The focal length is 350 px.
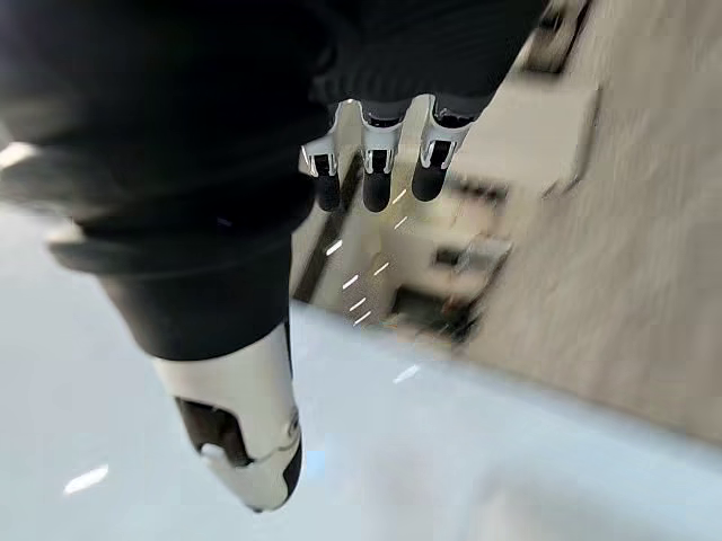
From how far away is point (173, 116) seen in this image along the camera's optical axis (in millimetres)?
45

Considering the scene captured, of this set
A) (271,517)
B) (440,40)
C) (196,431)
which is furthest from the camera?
(271,517)

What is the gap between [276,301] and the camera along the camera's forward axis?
7.4 cm

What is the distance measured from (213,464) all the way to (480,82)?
122mm

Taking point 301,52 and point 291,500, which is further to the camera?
point 291,500

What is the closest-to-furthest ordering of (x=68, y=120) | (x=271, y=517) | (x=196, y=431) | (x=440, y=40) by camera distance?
(x=68, y=120) < (x=440, y=40) < (x=196, y=431) < (x=271, y=517)

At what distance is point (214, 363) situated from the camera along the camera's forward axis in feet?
0.23

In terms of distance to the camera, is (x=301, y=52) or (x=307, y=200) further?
(x=307, y=200)

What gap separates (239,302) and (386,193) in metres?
0.14

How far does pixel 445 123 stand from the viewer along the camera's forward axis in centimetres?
14.0

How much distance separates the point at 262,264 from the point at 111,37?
36 millimetres

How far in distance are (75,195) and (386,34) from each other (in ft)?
0.18

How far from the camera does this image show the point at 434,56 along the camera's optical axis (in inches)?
2.67

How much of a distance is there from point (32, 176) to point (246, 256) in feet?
0.10

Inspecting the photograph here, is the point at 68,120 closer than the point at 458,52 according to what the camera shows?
Yes

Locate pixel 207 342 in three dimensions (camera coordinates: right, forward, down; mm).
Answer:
(-25, 67, 10)

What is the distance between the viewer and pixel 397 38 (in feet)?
0.21

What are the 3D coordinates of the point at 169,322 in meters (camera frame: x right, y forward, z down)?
(-0.031, 0.064, 0.006)

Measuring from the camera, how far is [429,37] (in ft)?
0.21

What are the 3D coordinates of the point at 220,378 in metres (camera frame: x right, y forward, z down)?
(-0.025, 0.074, 0.019)

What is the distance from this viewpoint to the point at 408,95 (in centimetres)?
7.6

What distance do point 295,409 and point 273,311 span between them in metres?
0.05

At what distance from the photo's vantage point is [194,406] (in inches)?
3.15
